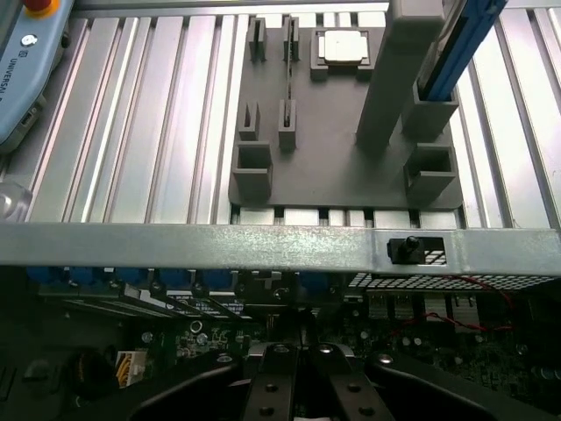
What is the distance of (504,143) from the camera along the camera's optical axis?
32.8cm

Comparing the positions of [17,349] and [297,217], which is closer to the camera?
[17,349]

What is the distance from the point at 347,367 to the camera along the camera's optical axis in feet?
0.322

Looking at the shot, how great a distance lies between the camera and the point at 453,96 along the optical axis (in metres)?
0.293

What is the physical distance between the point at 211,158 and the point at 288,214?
0.096 metres

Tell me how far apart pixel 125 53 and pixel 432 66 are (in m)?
0.330

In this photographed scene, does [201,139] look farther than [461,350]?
Yes

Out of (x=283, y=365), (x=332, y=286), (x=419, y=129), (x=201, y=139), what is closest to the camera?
(x=283, y=365)

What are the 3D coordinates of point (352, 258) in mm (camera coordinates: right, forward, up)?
(25, 119, -15)

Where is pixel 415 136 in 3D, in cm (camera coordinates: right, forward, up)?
(13.0, 32.8, 7.5)

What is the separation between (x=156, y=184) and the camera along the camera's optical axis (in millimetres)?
329

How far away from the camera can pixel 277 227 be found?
124 millimetres

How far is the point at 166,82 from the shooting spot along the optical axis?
0.375 m

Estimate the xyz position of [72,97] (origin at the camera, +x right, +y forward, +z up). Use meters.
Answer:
(-0.226, 0.373, 0.127)

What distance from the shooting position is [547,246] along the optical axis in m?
0.117

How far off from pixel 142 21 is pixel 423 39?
13.76 inches

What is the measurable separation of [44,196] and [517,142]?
0.457m

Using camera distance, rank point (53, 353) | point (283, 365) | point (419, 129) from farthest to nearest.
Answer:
1. point (419, 129)
2. point (53, 353)
3. point (283, 365)

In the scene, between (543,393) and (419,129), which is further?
(419,129)

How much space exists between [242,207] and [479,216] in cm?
20.9

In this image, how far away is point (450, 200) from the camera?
0.993 feet

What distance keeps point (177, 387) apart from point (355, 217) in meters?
0.242

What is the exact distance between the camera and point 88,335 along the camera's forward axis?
21.4 centimetres
